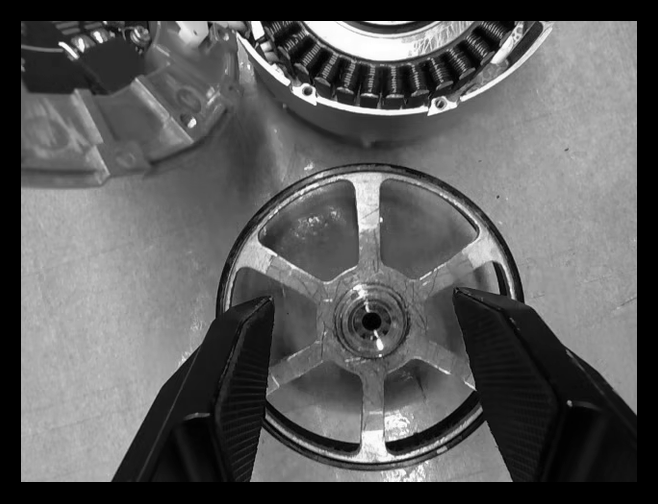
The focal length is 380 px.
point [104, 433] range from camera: 5 inches.
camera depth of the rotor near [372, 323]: 4 inches.
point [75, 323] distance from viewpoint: 5 inches.
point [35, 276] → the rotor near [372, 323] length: 5 inches.
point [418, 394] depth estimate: 5 inches.
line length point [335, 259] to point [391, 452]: 2 inches.
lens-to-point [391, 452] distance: 4 inches.
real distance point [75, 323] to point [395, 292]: 4 inches.
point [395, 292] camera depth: 4 inches.
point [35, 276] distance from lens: 5 inches.
